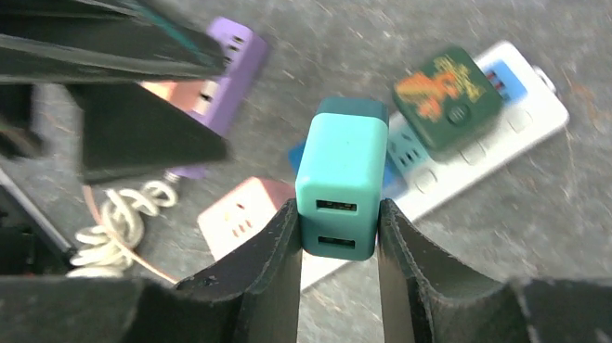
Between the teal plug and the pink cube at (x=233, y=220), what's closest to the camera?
The teal plug.
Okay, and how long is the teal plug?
Roughly 5.6cm.
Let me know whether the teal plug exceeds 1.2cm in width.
Yes.
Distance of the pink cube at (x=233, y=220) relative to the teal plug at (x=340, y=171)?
Roughly 19.3cm.
